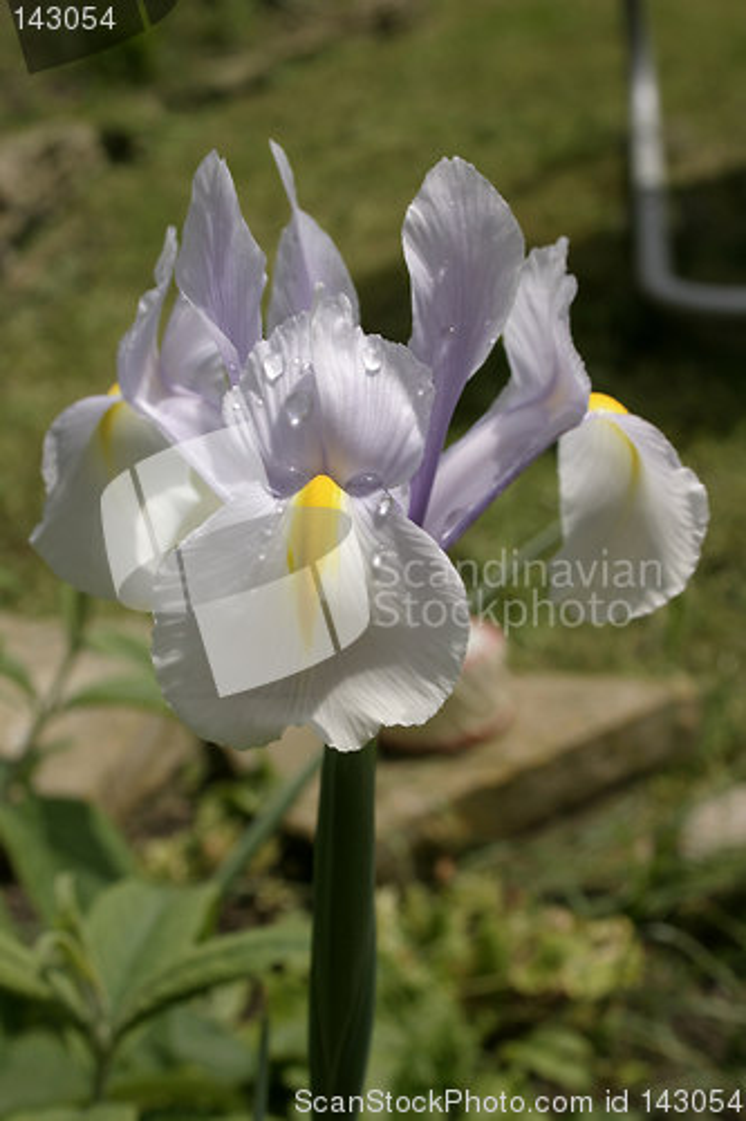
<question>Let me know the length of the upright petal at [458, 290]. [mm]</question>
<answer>55 millimeters</answer>
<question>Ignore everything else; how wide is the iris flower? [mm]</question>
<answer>87 millimeters</answer>
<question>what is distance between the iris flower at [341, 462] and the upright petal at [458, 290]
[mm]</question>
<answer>37 millimeters</answer>
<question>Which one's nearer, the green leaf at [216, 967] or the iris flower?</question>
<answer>the iris flower</answer>
